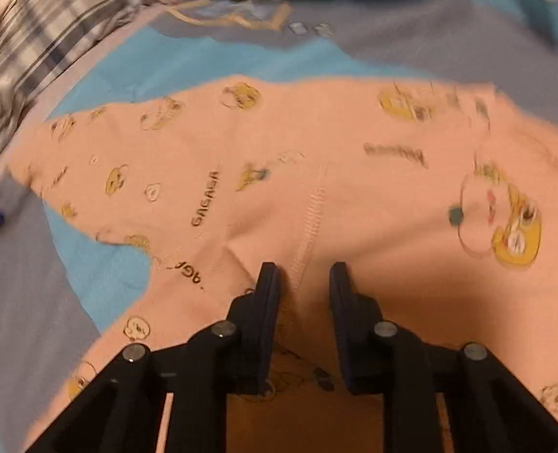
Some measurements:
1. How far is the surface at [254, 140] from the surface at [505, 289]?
14.7cm
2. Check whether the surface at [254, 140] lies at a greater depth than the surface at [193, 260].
Yes
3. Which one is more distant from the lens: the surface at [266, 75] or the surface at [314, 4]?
The surface at [314, 4]
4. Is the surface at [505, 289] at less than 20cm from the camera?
Yes
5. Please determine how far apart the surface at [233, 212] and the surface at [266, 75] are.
11.4cm
